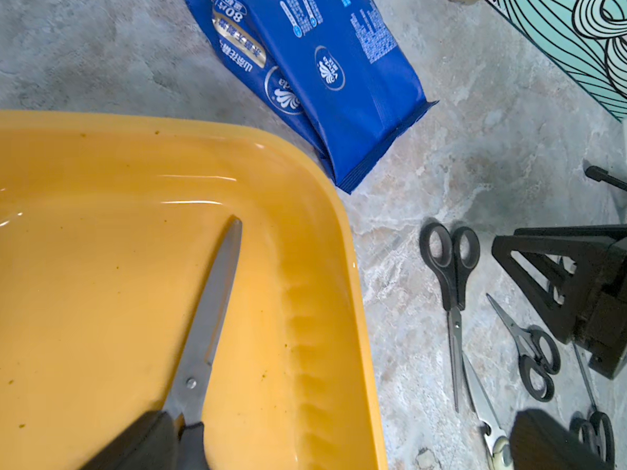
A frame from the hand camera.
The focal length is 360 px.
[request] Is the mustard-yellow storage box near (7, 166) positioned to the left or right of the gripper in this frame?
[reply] left
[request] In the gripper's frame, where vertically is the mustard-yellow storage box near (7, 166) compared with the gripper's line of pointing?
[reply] up: 2.0 inches
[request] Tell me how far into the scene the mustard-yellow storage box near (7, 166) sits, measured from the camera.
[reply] about 4.8 inches
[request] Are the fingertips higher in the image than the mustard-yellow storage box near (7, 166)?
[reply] no
